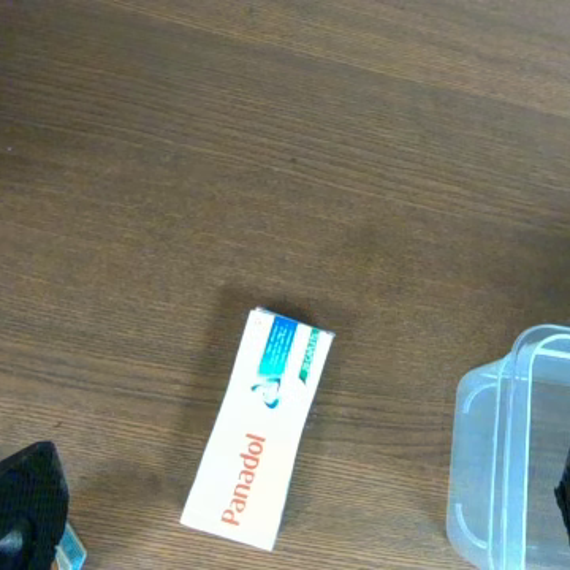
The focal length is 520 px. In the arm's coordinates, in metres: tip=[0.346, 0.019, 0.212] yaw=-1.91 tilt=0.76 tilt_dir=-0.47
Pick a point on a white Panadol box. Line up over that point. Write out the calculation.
White Panadol box: pixel (258, 428)
Going straight down, the gripper lands at: (269, 451)
Gap right in the picture: about -0.006 m
Gap up in the picture: about 0.012 m
Picture right, in the arm's axes = (cos(yaw), sin(yaw)) = (cos(-1.91), sin(-1.91)) = (-0.333, -0.943)
Picture up, in the arm's axes = (-sin(yaw), cos(yaw)) = (0.943, -0.333)
Move = gap right * picture right + gap up * picture up = -0.006 * (-0.333, -0.943) + 0.012 * (0.943, -0.333) = (0.013, 0.002) m
Target = tip + move = (0.346, 0.019) + (0.013, 0.002) = (0.359, 0.021) m
Distance to move = sqrt(0.013^2 + 0.002^2) = 0.013 m
Already lined up (within 0.02 m)? 0.013 < 0.02, so yes
